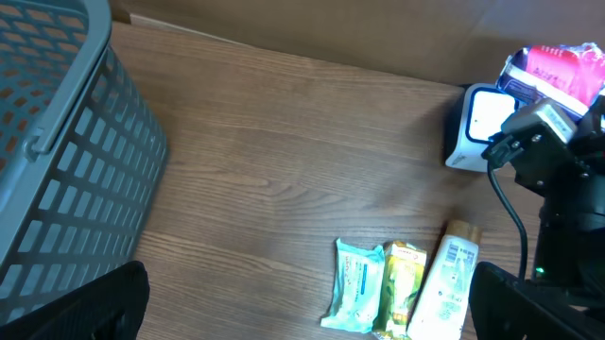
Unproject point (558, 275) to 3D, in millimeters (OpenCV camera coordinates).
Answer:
(217, 89, 259)

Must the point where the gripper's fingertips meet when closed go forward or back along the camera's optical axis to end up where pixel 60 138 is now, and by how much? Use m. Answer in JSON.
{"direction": "forward", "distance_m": 0.149}

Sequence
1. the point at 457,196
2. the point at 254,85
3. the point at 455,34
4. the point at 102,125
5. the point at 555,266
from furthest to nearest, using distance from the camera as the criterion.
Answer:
the point at 254,85 > the point at 457,196 > the point at 455,34 > the point at 102,125 > the point at 555,266

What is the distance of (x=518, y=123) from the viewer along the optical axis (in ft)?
0.92

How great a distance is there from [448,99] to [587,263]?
0.39 metres

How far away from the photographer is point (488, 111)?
0.47 meters

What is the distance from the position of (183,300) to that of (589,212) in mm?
494

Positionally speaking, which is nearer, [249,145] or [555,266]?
[555,266]

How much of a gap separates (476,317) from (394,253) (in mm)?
377

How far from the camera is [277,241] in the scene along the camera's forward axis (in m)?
0.49

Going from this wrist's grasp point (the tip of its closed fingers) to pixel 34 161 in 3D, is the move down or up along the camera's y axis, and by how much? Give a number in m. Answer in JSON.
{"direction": "up", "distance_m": 0.042}

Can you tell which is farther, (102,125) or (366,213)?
(366,213)

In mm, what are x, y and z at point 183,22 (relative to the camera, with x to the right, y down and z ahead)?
(-238, -296, 605)

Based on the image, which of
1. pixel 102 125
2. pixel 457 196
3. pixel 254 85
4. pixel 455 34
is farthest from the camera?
pixel 254 85

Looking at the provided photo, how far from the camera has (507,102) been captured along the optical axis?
466 mm

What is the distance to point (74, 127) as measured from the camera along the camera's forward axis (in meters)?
0.26

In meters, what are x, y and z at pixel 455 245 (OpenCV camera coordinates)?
(0.224, 0.109, 0.451)

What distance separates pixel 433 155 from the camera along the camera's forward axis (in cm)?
53.2

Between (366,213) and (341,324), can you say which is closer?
(341,324)

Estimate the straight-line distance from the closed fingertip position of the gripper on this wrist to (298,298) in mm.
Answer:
398

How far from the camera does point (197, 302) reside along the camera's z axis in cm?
45.8

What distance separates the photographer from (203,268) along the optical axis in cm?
47.2

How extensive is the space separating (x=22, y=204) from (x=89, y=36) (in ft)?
0.49

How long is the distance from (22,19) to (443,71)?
1.990ft

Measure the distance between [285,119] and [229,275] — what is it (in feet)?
0.91

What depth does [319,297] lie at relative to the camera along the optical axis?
18.15 inches

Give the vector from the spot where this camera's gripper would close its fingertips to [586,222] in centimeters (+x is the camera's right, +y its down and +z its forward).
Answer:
(24.1, 1.0, 16.2)
